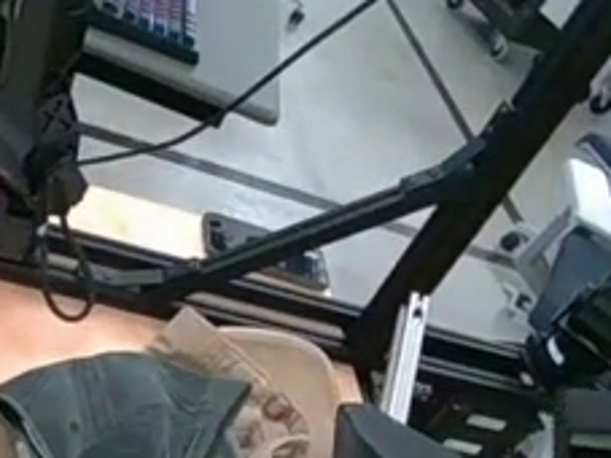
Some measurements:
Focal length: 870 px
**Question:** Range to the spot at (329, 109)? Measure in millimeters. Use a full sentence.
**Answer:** From where the picture was taken, the spot at (329, 109) is about 3445 millimeters away.

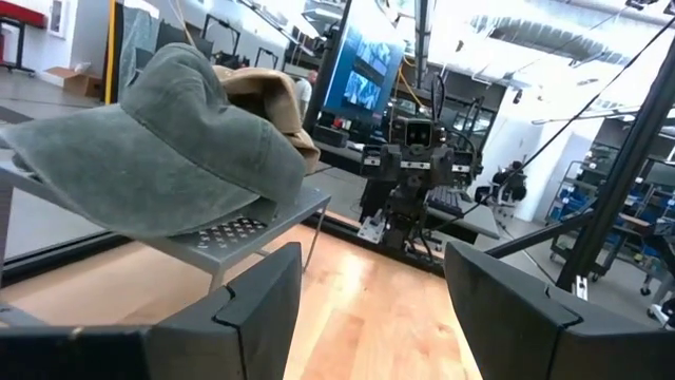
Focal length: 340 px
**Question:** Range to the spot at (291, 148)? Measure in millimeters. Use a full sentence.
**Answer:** From where the picture was taken, the spot at (291, 148) is about 327 millimeters away.

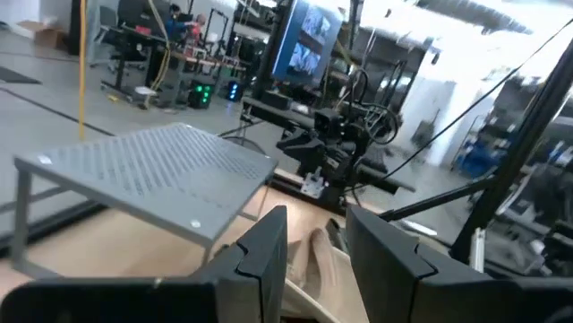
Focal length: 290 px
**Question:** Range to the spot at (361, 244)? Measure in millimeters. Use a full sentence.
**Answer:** From where the picture was taken, the spot at (361, 244) is about 89 millimeters away.

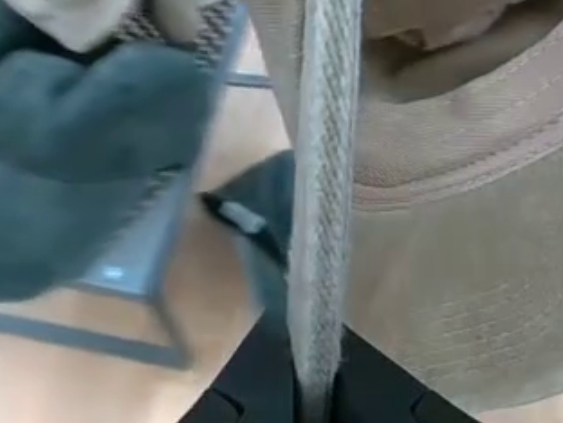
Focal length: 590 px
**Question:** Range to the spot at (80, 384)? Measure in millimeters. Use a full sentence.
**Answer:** From where the picture was taken, the spot at (80, 384) is about 450 millimeters away.

